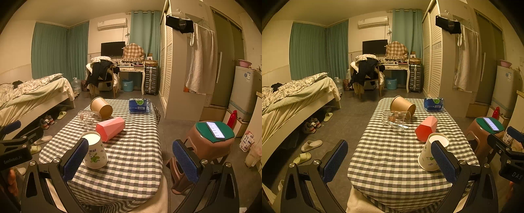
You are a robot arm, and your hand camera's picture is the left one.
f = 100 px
Tell me the distance from the viewpoint to the checked table at (139, 147). No need to be exact.
=> 30cm
What's the depth to the pink faceted cup at (111, 128)? No need to be exact.
=> 32cm
Which lies at the greater depth: the spot at (211, 79) or the brown paper cup at (101, 107)?
=> The spot at (211, 79)
Which is farther away in this picture, the phone at (216, 129) or the spot at (189, 172)?
=> The phone at (216, 129)
